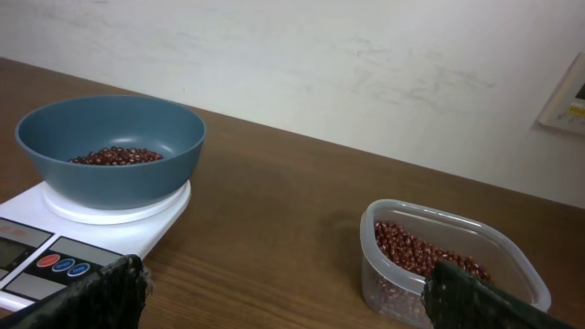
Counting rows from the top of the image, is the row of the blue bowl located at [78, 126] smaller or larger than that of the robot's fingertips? Smaller
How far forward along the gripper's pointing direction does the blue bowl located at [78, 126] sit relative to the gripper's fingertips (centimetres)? Approximately 25 centimetres
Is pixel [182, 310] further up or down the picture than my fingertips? Down
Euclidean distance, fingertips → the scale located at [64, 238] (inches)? Approximately 11 inches
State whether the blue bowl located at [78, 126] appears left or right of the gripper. Left
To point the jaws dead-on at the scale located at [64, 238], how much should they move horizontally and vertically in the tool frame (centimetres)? Left 21 centimetres, down 10 centimetres
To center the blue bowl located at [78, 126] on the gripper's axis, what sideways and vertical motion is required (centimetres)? Left 25 centimetres, down 3 centimetres
